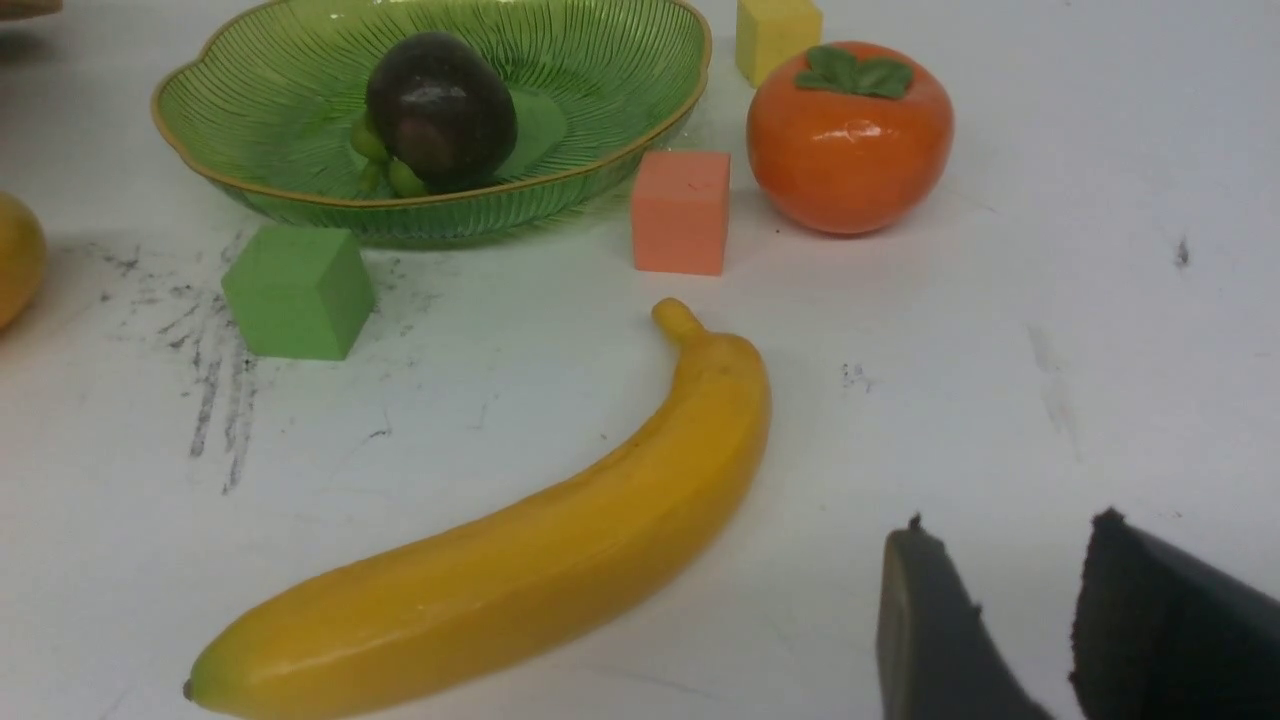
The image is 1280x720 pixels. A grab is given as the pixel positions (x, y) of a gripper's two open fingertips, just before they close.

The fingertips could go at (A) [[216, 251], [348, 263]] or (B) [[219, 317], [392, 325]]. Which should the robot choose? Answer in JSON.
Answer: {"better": "B", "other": "slips"}

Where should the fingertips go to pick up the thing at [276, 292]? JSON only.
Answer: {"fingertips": [[219, 303], [408, 316]]}

